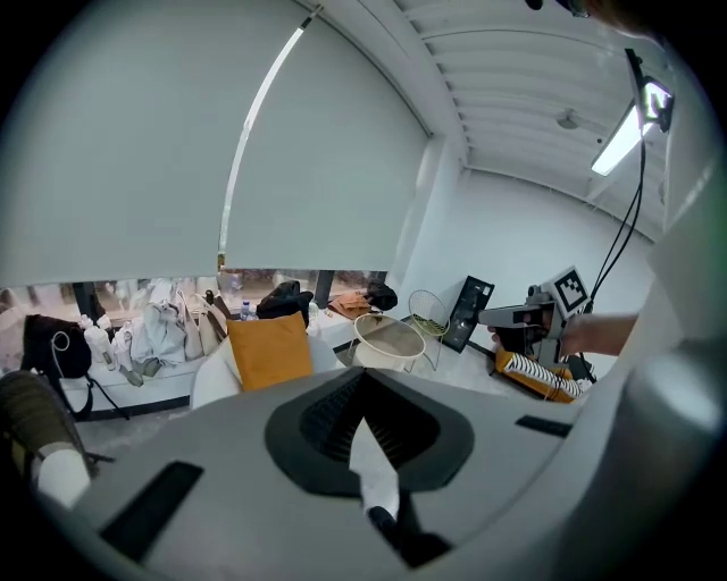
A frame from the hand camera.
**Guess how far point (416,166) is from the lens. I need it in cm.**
Approximately 163.1 centimetres.

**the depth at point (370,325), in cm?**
It's about 161.4 centimetres away.

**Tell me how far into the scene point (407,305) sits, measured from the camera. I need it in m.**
Around 2.488 metres.

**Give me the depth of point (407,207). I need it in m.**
Around 1.829 metres.

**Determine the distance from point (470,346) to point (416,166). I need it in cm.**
272.0 centimetres or so.

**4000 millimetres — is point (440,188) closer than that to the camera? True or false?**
True.

